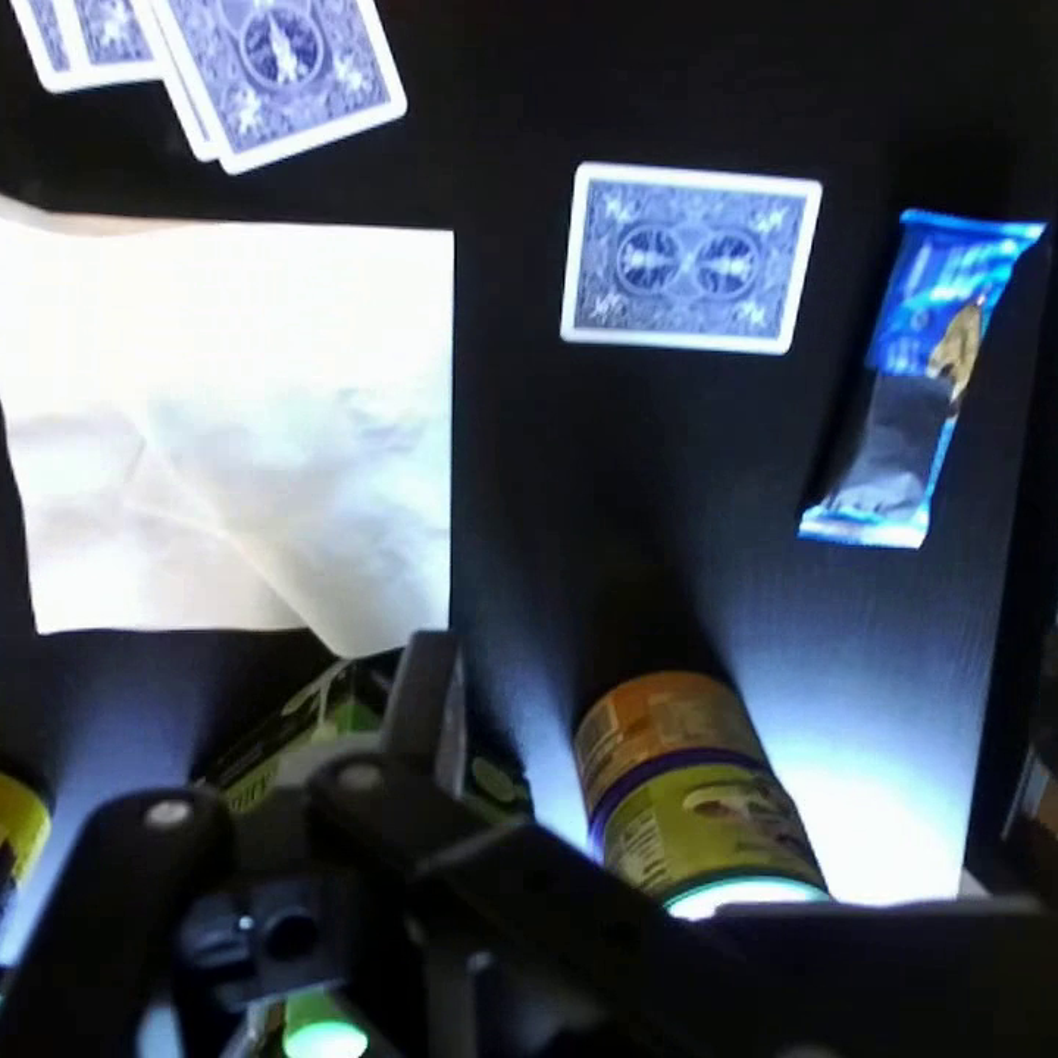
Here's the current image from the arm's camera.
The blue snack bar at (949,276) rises 1.6 cm from the work surface.
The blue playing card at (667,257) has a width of 8.8 cm.
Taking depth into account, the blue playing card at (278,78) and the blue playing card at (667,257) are 14.4 cm apart.
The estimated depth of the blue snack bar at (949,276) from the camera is 39.2 cm.
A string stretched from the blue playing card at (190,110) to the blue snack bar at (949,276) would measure 26.7 cm.
